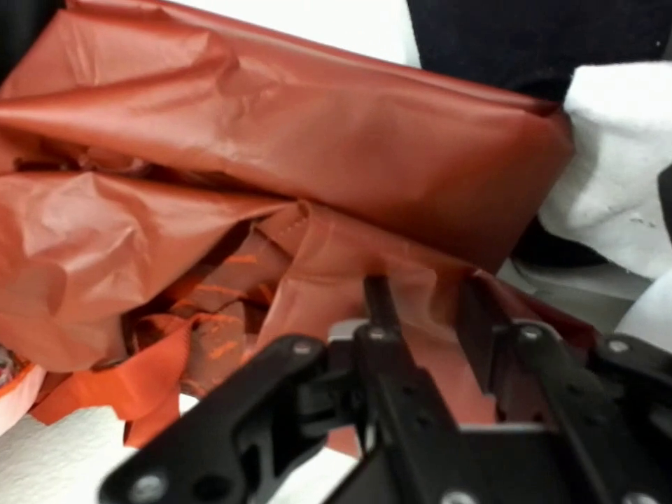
Estimate the real-world distance between the spot at pixel (271,96) and the spot at pixel (218,170). Round it.
3 cm

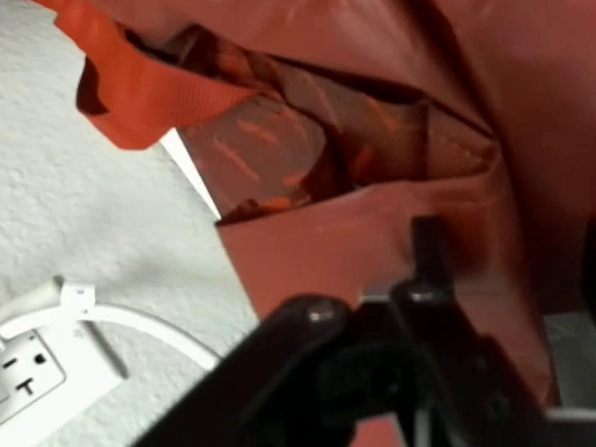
Estimate the real-world distance between the spot at pixel (434,392) and the spot at pixel (458,351).
A. 1 cm
B. 2 cm
A

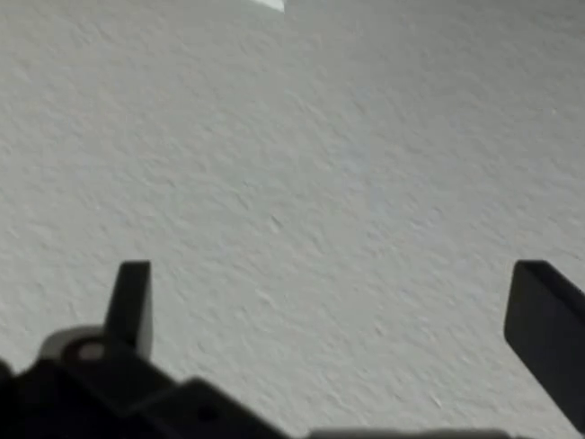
Estimate the real-world distance between the spot at pixel (168,408) and the spot at pixel (552,366).
A. 9 cm
B. 40 cm
C. 19 cm
D. 85 cm
A

